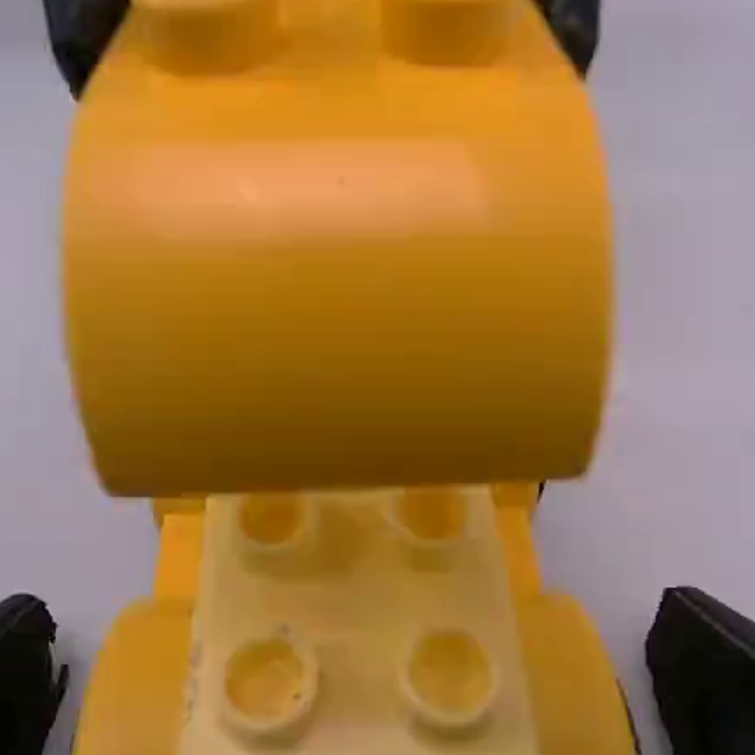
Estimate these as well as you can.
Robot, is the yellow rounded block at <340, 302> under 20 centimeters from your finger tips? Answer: Yep
